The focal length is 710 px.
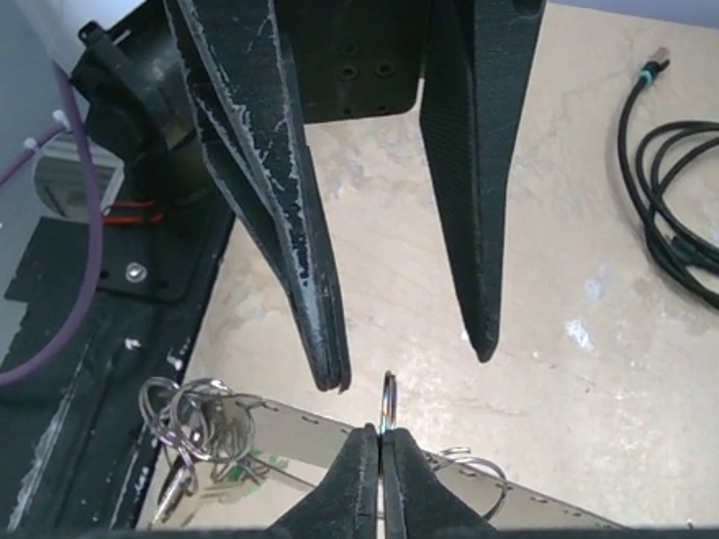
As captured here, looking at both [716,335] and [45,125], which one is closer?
[716,335]

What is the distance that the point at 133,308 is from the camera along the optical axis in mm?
475

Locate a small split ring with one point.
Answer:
[385,398]

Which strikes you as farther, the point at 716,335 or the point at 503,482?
the point at 716,335

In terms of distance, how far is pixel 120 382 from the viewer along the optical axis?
17.75 inches

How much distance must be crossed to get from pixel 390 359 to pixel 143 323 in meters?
0.16

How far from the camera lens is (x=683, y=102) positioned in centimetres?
57.8

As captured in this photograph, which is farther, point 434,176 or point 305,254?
point 434,176

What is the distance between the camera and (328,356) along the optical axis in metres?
0.15

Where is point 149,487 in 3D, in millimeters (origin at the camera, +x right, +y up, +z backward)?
(-124, -129, -422)

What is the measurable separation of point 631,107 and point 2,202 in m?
0.48

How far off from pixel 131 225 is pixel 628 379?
1.150 feet

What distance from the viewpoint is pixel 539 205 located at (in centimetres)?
52.5

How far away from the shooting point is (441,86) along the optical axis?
6.54 inches

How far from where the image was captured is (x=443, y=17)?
16.0cm

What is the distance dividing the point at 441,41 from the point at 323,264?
2.31 inches

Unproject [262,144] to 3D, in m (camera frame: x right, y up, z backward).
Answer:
(-0.019, 0.024, -0.142)

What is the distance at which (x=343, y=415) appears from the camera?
44.3cm
